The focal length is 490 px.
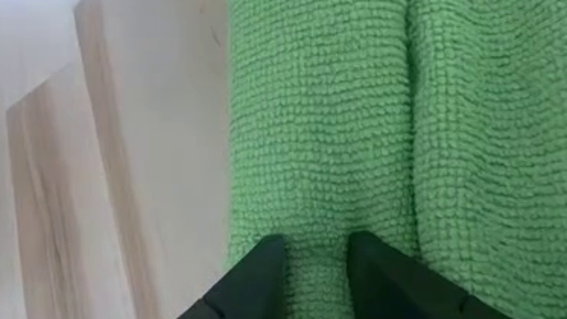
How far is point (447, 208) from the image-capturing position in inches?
3.96

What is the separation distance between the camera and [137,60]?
15.2 centimetres

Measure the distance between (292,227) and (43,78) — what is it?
114mm

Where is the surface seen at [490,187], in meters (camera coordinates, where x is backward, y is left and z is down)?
(-0.102, -0.042, 0.006)

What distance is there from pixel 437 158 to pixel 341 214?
0.023 metres

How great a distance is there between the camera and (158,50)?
15.0 centimetres

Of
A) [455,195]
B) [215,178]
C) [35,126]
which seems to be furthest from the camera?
[35,126]

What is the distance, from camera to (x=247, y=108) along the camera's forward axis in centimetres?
11.6

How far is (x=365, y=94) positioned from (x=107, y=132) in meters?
0.083

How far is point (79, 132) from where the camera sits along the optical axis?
15.5cm

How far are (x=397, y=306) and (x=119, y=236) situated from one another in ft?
0.284

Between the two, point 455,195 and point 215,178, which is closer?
point 455,195

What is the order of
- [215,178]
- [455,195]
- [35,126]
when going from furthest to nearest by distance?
[35,126] → [215,178] → [455,195]

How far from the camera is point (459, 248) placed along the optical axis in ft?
0.323

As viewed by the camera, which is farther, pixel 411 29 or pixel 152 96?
pixel 152 96

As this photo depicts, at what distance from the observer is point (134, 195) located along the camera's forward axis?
139 millimetres

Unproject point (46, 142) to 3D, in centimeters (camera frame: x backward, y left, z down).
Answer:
(-16.0, 7.8, -0.6)

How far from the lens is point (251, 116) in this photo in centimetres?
11.5

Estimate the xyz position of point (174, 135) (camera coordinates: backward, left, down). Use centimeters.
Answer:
(-13.9, 3.1, -0.7)

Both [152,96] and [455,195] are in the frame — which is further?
[152,96]

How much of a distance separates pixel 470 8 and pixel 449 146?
3.3cm

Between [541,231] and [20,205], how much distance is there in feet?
0.489

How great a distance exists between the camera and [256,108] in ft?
0.377
